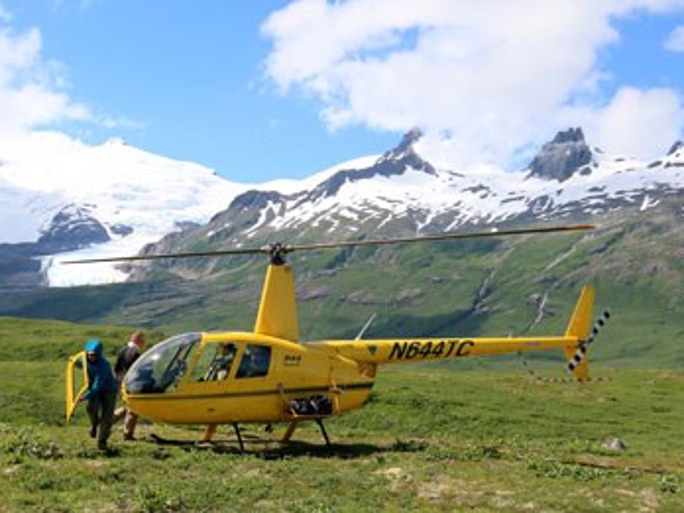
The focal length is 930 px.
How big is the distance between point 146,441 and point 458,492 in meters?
11.6

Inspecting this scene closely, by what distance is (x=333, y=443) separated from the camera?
32631mm

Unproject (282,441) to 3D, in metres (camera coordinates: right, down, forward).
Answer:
(-1.99, 6.11, 30.82)

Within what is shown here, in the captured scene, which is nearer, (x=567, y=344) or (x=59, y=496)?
(x=59, y=496)

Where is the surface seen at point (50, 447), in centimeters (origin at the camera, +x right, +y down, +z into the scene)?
(-796, 521, 2523)

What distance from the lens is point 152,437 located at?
99.5 ft

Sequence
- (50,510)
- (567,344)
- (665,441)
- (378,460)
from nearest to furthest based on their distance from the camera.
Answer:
(50,510) → (378,460) → (567,344) → (665,441)

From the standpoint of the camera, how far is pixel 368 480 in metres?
23.8

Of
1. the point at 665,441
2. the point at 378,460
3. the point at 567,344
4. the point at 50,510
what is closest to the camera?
the point at 50,510

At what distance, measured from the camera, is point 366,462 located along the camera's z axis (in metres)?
26.7

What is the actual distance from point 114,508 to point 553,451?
18.3 m

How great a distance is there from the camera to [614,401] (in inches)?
2717

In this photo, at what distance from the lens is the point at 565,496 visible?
22741mm

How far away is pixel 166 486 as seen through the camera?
2148 cm

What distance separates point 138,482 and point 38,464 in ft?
9.17

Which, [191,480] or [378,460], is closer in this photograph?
[191,480]

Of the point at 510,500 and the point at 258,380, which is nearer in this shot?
the point at 510,500

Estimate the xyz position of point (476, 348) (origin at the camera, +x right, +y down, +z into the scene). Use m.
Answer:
(4.95, 3.41, 34.62)

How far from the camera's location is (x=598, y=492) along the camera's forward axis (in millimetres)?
23368

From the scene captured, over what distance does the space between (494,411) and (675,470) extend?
92.3 ft

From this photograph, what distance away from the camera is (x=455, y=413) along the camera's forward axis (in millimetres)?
54375

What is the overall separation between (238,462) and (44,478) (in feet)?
18.5

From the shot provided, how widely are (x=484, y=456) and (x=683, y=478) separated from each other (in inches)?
228
